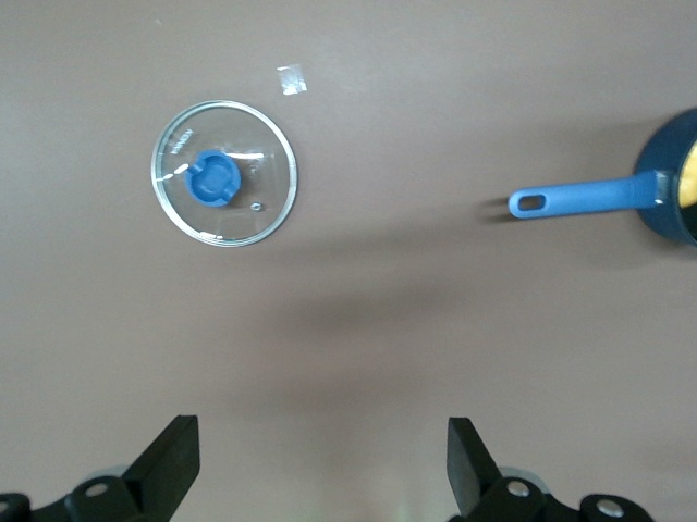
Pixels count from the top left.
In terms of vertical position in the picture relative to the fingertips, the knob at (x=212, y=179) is further up.
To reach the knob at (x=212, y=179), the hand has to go left.
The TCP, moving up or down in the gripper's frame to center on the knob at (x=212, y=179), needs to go 5.1in up.
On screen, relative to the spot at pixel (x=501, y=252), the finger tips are lower.
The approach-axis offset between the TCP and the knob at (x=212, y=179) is 12.2in.
